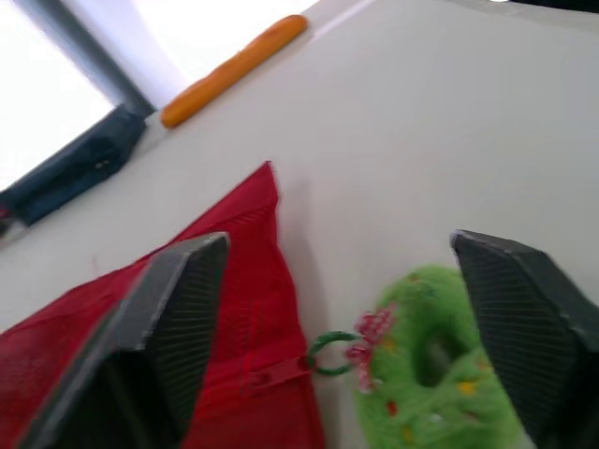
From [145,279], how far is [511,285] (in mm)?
71

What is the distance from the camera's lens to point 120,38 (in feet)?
2.757

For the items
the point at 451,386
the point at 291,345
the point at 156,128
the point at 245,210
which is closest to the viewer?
the point at 451,386

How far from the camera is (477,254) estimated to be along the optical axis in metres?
0.088

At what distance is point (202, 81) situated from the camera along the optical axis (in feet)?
2.041

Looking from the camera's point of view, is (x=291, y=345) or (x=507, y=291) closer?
(x=507, y=291)

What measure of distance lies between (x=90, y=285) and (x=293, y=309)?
0.728 feet

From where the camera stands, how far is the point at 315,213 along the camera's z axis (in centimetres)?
23.5

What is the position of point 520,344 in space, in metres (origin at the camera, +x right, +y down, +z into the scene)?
(0.043, 0.024, 0.071)

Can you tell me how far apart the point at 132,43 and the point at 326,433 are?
0.955 metres

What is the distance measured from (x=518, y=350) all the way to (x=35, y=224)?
2.816 feet

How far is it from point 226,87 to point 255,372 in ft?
1.797

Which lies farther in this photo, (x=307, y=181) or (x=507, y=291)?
(x=307, y=181)

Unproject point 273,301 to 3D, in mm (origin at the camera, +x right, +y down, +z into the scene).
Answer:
(-14, 41, 193)

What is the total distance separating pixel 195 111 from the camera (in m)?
0.634

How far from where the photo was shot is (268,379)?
0.158m

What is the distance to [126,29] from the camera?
824 mm

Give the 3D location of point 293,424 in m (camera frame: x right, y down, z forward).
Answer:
(-0.003, 0.078, 0.141)

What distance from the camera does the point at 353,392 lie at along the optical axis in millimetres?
140

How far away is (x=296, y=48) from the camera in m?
0.583

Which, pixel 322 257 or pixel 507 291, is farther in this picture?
pixel 322 257

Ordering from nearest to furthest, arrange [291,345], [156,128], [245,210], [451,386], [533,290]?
[533,290] → [451,386] → [291,345] → [245,210] → [156,128]

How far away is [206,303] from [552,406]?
2.68 inches
